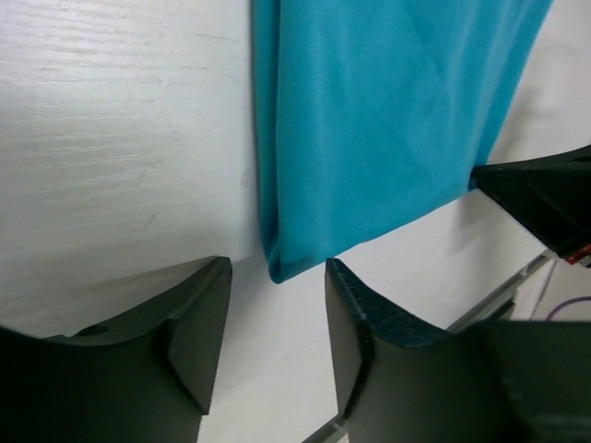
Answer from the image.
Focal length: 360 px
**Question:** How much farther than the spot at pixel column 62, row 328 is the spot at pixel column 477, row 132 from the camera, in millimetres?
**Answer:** 138

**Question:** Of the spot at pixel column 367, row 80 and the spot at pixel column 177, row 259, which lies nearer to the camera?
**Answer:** spot at pixel column 177, row 259

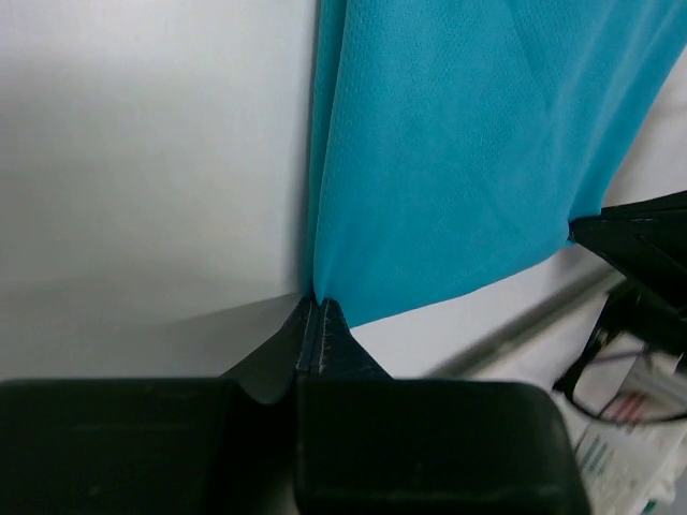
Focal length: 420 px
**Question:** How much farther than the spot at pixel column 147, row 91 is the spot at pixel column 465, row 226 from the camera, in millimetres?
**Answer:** 99

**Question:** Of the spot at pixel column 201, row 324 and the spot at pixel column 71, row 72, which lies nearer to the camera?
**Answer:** spot at pixel column 71, row 72

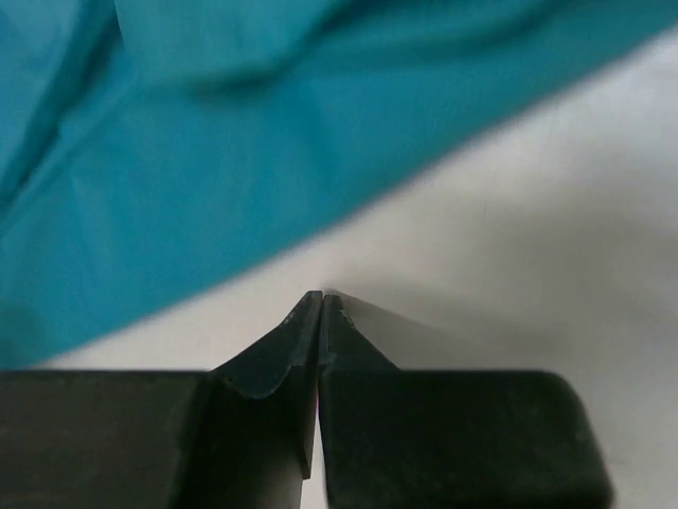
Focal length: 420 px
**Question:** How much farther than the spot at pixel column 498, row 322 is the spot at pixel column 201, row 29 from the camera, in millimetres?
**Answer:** 30

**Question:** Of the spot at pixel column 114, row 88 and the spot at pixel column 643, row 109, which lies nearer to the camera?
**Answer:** spot at pixel column 643, row 109

